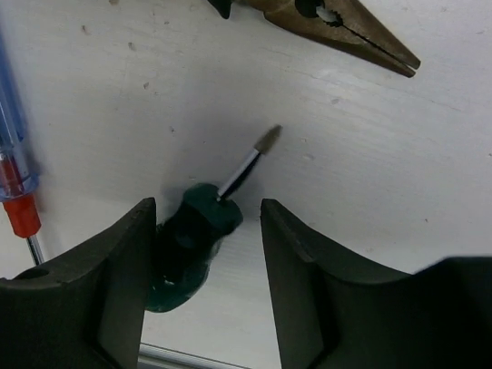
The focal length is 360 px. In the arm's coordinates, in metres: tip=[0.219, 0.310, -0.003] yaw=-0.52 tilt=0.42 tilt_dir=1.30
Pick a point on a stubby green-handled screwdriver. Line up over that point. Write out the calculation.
Stubby green-handled screwdriver: pixel (190, 237)
Going straight down, the gripper lands at: (206, 209)
Error right in the picture: about -0.004 m
Error up in the picture: about 0.001 m
Picture right, in the arm's axes = (cos(yaw), sin(yaw)) = (cos(-0.52), sin(-0.52)) = (0.868, -0.497)
Picture up, in the arm's axes = (-sin(yaw), cos(yaw)) = (0.497, 0.868)
Move = error right * picture right + error up * picture up = -0.004 * (0.868, -0.497) + 0.001 * (0.497, 0.868) = (-0.003, 0.003) m
New position = tip + move = (0.219, 0.310) + (-0.003, 0.003) = (0.216, 0.313) m
Distance to move = sqrt((-0.003)^2 + 0.003^2) = 0.004 m
Lined up before moving (within 0.02 m)? 0.004 < 0.02, so yes
